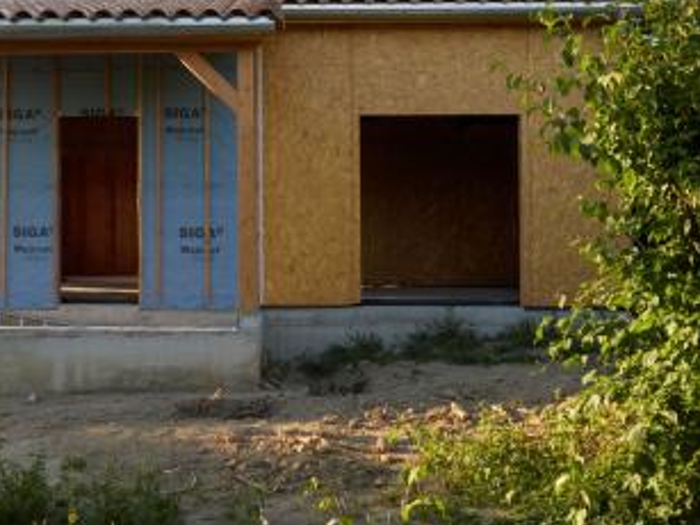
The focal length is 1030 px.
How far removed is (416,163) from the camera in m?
16.3

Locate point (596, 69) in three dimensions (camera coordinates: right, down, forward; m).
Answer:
(0.80, -0.63, 3.43)

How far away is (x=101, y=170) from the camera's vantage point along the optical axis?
45.8 ft

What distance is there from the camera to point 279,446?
22.6 feet

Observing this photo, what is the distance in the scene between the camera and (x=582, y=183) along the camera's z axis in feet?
37.5

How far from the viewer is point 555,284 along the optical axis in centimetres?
1144

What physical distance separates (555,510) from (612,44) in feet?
5.44

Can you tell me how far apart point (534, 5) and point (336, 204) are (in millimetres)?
2862

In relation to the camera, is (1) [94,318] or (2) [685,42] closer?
(2) [685,42]

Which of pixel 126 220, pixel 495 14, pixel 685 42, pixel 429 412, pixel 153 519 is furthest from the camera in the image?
pixel 126 220

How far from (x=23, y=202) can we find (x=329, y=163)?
332 centimetres

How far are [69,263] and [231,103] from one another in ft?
19.2

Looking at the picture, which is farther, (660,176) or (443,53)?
(443,53)

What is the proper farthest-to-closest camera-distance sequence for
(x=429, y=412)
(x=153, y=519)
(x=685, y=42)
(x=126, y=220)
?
(x=126, y=220)
(x=429, y=412)
(x=153, y=519)
(x=685, y=42)

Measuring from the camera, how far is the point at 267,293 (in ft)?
36.1

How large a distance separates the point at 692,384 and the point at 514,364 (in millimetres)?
6371

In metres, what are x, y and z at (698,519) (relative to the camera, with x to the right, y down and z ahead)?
(1.16, 0.85, 3.66)

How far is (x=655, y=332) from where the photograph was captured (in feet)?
12.6

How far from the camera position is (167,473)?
6.39m

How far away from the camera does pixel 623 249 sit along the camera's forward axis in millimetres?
3791

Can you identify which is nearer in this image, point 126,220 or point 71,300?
point 71,300

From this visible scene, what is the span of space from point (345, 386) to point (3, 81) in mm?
4986

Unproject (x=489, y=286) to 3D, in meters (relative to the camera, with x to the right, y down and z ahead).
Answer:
(2.08, 0.35, 15.95)
